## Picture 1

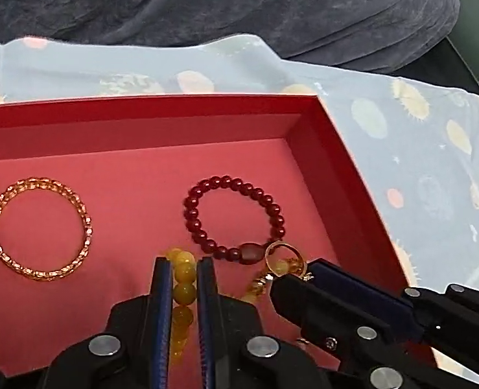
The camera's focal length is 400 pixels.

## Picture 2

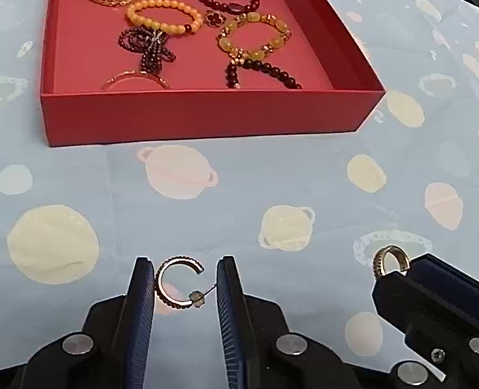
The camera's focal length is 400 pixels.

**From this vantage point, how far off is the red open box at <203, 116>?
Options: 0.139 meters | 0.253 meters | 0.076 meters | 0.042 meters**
0.253 meters

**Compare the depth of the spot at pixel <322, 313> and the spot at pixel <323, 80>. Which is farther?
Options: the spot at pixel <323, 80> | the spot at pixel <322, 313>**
the spot at pixel <323, 80>

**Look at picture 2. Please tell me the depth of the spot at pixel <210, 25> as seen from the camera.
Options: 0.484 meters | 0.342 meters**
0.342 meters

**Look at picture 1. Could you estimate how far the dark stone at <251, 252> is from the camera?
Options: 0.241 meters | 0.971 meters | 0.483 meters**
0.241 meters

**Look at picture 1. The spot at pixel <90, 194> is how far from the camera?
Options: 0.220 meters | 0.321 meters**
0.220 meters

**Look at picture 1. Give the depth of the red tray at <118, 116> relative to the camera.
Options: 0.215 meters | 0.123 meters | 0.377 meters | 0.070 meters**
0.215 meters

